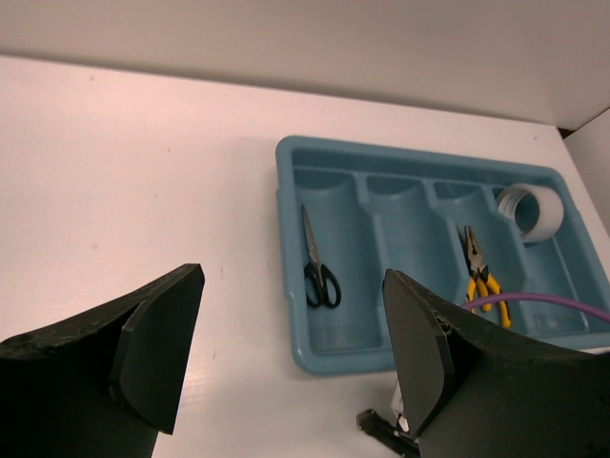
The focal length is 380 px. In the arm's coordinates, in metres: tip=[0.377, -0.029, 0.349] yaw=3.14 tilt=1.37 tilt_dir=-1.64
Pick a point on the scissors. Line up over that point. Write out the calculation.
Scissors: pixel (316, 271)
Going straight down, the gripper lands at: (210, 371)
Gap right in the picture ≈ 0.123 m
Gap up in the picture ≈ 0.129 m
Picture right, in the arm's axes = (cos(yaw), sin(yaw)) = (cos(3.14), sin(3.14)) = (-1.000, 0.002)
Picture up, in the arm's axes = (-sin(yaw), cos(yaw)) = (-0.002, -1.000)
Move = gap right × picture right + gap up × picture up = 0.123 × (-1.000, 0.002) + 0.129 × (-0.002, -1.000) = (-0.123, -0.129) m
New position = tip + move = (0.377, -0.029) + (-0.123, -0.129) = (0.254, -0.158) m
Distance to move = √((-0.123)² + (-0.129)²) = 0.178 m
Lined up before moving (within 0.02 m)? 0.178 ≥ 0.02, so no
